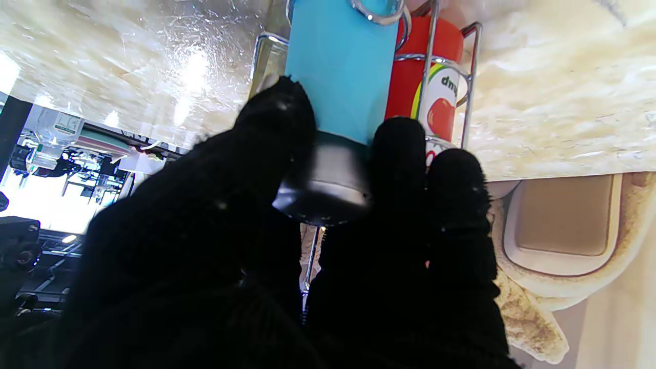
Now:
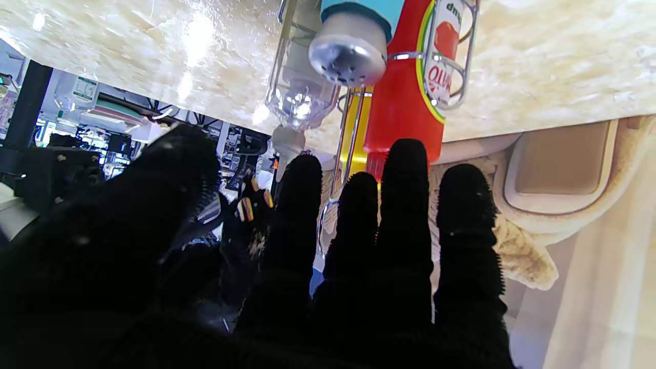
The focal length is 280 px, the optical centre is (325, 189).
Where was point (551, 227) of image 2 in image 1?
[557, 290]
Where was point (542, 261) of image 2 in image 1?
[550, 329]
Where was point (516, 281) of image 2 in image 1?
[522, 350]
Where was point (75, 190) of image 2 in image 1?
[3, 275]
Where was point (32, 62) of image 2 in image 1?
[10, 98]
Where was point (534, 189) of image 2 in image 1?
[536, 244]
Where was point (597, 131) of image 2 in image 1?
[600, 186]
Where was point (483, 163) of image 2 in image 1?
hidden
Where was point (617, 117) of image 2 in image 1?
[621, 172]
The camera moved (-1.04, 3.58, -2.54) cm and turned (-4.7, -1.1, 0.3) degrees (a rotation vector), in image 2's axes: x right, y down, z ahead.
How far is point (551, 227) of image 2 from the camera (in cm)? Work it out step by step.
Match in image 1: (557, 290)
Lens distortion: small
Without the rotation = (557, 290) rotated by (4.7, 1.1, -0.3) degrees = (561, 265)
Parallax in y = 265 - 227 = 38 px
Pixels from centre = 265 - 189 = 76 px
Depth = (focal length * move down - pixels from centre * move ahead) / parallax = (280 * 3.58 - 76 * (-2.54)) / 38 = (1002.4 - (-193.04)) / 38 = 1195.44 / 38 = 31.5 cm
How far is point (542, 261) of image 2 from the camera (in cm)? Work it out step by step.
Match in image 1: (550, 329)
Lens distortion: small
Without the rotation = (550, 329) rotated by (4.7, 1.1, -0.3) degrees = (551, 302)
Parallax in y = 302 - 261 = 41 px
Pixels from centre = 302 - 189 = 113 px
Depth = (focal length * move down - pixels from centre * move ahead) / parallax = (280 * 3.58 - 113 * (-2.54)) / 41 = (1002.4 - (-287.02)) / 41 = 1289.42 / 41 = 31.4 cm
